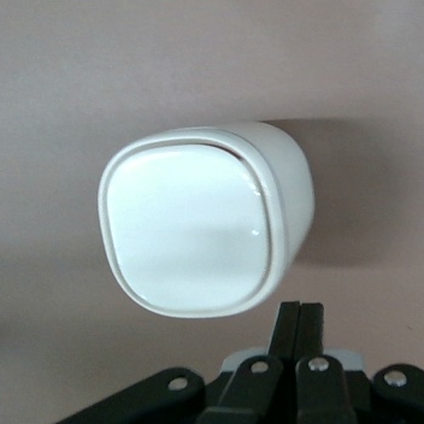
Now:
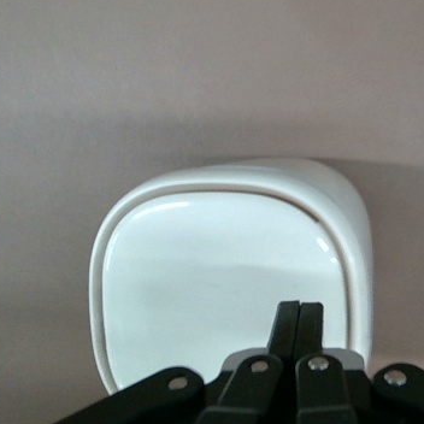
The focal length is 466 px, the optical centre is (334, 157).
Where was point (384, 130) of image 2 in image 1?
[314, 93]
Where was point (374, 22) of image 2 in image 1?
[296, 10]
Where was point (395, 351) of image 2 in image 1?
[343, 262]
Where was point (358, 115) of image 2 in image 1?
[293, 83]
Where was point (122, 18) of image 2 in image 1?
[108, 29]
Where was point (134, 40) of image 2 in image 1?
[119, 45]
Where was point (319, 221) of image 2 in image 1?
[240, 156]
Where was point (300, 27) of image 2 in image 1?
[242, 20]
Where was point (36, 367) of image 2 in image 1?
[81, 303]
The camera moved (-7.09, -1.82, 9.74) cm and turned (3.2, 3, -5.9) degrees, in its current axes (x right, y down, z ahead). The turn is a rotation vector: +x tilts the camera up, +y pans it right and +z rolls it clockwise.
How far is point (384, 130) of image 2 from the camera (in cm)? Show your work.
Match in image 1: (314, 93)
Lens distortion: small
Without the rotation = (314, 93) rotated by (-3.2, -3, 5.9) degrees = (295, 116)
Shift in x = 295 - 384 = -89 px
Pixels from centre = 295 - 334 = -39 px
Depth = (focal length × move right - pixels from centre × move ahead) / shift = (466 × (-7.09) - (-39) × 9.74) / (-89) = (-3303.94 - (-379.86)) / (-89) = -2924.08 / (-89) = 32.9 cm
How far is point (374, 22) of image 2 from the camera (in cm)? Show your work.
Match in image 1: (296, 10)
Lens distortion: small
Without the rotation = (296, 10) rotated by (-3.2, -3, 5.9) degrees = (286, 33)
Shift in x = 286 - 374 = -88 px
Pixels from centre = 286 - 334 = -48 px
Depth = (focal length × move right - pixels from centre × move ahead) / shift = (466 × (-7.09) - (-48) × 9.74) / (-88) = (-3303.94 - (-467.52)) / (-88) = -2836.42 / (-88) = 32.2 cm
